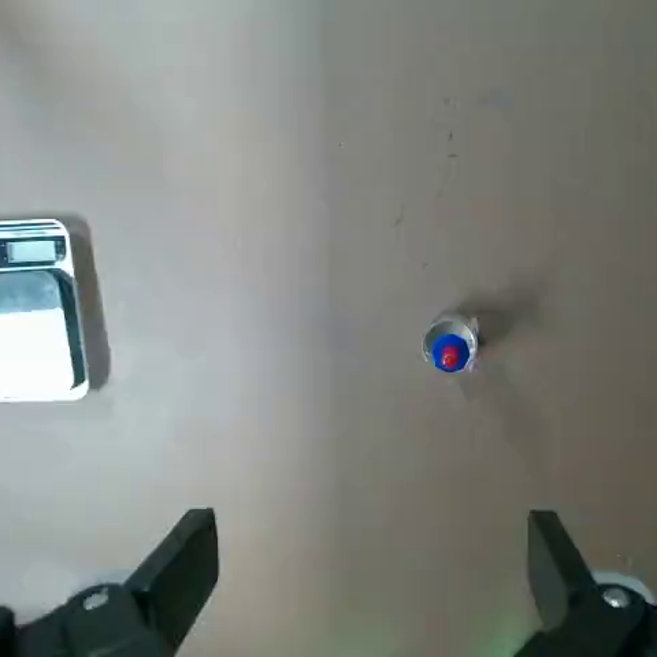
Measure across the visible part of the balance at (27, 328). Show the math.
Physical size ~ 20.3 cm
Edge pixels: (27, 219), (27, 400)
Size in the image = 400 - 219 = 181 px
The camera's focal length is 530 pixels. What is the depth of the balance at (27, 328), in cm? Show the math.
Depth = focal length * physical size / size in the image = 530 * 20.3 / 181 = 59.4 cm
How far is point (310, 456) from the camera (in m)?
0.616
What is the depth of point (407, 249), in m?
0.573
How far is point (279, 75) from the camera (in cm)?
55.4
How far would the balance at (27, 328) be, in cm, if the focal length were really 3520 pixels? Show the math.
Depth = focal length * physical size / size in the image = 3520 * 20.3 / 181 = 394.8 cm
